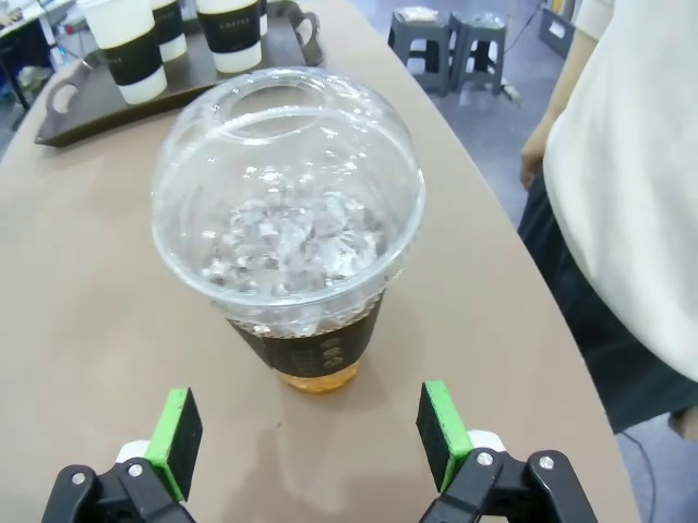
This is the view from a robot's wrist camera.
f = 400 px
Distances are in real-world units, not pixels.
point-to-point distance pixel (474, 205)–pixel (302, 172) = 24.6 centimetres
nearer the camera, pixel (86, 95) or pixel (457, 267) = Pixel (457, 267)
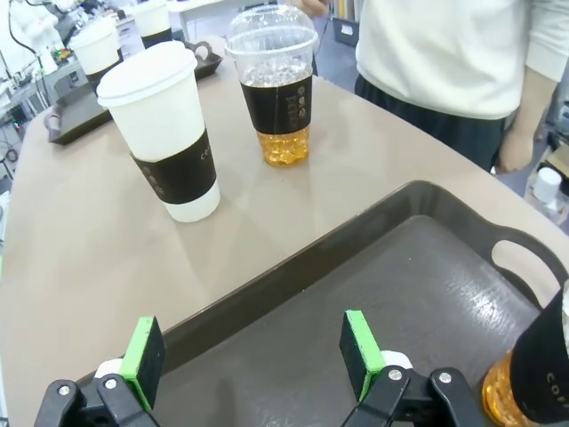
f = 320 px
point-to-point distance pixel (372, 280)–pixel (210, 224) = 17.0 centimetres
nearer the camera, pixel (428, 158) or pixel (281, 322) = Pixel (281, 322)
